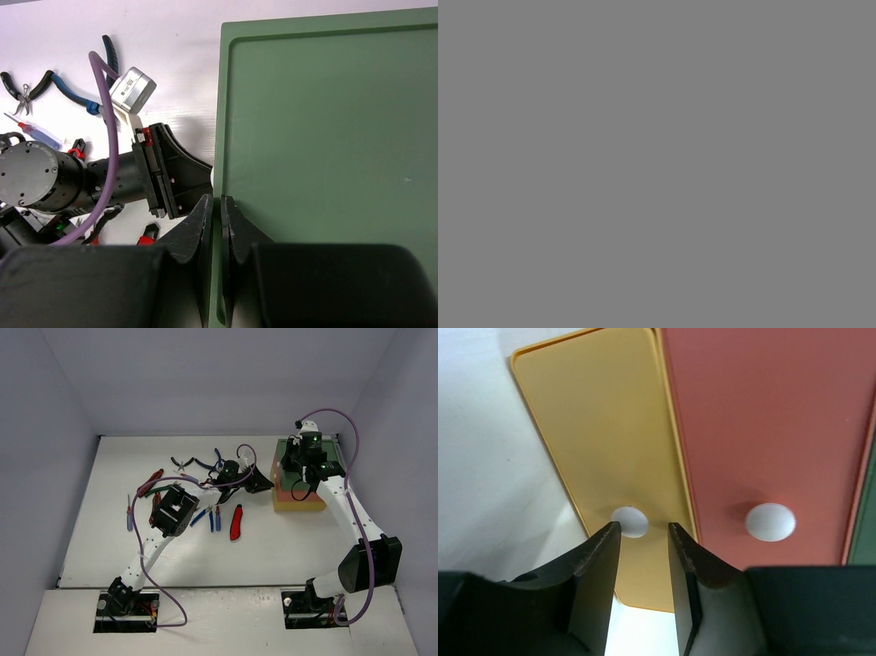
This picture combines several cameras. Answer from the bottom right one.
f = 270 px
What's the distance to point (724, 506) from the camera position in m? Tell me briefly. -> I'd say 0.131 meters.
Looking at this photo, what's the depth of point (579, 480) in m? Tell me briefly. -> Looks like 0.144 meters.
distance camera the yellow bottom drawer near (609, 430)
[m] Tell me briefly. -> Maybe 0.124 meters.
